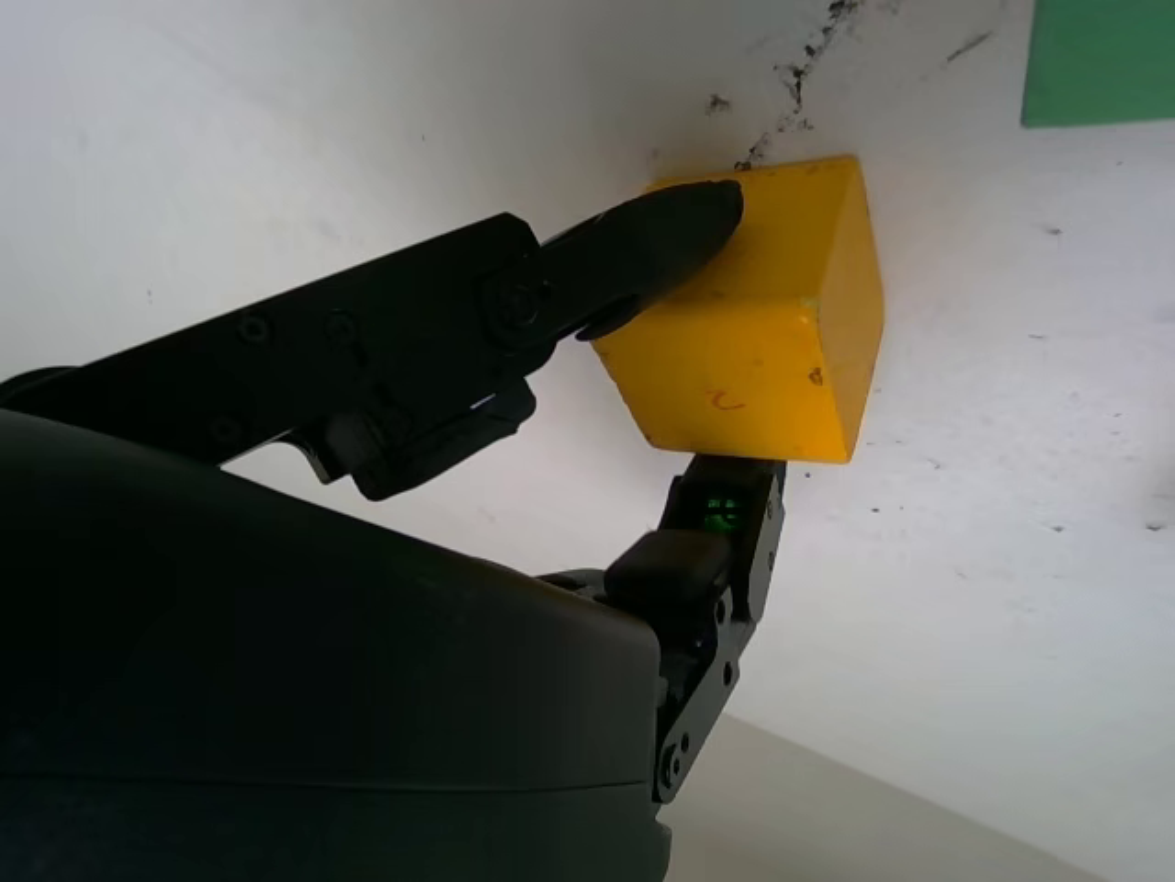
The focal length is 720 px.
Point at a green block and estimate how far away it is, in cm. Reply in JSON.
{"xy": [1102, 54], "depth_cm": 7.5}
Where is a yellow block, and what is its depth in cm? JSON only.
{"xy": [770, 331], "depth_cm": 13.1}
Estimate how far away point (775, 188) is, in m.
0.148
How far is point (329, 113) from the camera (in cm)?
18.9
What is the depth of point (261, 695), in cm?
5.4
